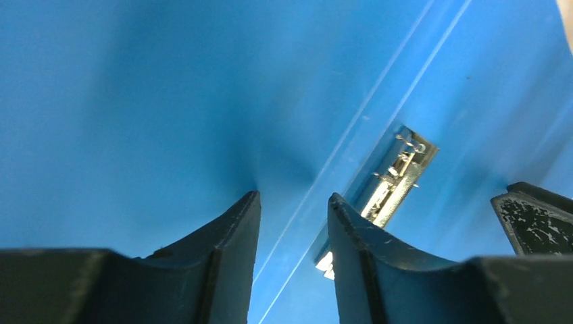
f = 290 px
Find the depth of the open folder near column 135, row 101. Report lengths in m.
It's about 0.113m away.
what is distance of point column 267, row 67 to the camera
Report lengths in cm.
Approximately 12.6cm.
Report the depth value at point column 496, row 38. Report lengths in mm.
Maybe 168mm.
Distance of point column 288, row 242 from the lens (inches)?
Depth: 6.6in.
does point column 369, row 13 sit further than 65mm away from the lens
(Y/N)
Y
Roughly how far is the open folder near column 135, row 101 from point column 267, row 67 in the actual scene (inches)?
That's roughly 2.2in.
